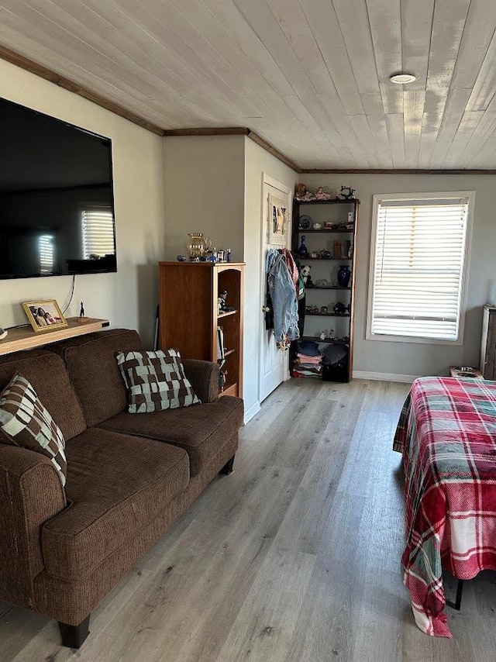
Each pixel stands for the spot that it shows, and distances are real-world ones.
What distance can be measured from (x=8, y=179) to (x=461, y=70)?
2.29 metres

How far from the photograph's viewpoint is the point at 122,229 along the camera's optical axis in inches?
136

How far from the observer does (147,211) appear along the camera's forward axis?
3762 millimetres

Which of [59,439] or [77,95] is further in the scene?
[77,95]

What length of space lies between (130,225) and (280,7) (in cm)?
205

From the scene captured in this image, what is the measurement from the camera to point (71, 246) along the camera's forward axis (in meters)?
2.80

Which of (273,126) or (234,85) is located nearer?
(234,85)

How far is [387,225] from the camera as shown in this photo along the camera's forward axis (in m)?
5.48

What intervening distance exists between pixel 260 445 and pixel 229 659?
6.53 ft

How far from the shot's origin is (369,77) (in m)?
2.52

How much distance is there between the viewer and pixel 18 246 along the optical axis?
8.03 ft

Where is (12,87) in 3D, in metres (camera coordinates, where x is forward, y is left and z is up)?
(2.47, 1.21, 1.25)

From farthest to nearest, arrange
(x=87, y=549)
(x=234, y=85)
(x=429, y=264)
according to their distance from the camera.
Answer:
(x=429, y=264), (x=234, y=85), (x=87, y=549)

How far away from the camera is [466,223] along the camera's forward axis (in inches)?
205

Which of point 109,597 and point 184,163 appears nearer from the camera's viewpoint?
point 109,597

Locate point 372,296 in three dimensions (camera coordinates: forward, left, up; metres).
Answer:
(5.64, -1.46, 0.40)

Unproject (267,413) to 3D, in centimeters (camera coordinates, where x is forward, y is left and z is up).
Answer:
(448, -18, -77)

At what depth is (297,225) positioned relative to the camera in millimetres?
5531

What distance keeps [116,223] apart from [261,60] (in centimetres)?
155

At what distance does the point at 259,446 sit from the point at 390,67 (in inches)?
104

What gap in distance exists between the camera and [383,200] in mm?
5426

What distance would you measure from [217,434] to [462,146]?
323 centimetres

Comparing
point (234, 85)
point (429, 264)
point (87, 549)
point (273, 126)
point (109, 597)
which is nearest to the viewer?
point (87, 549)
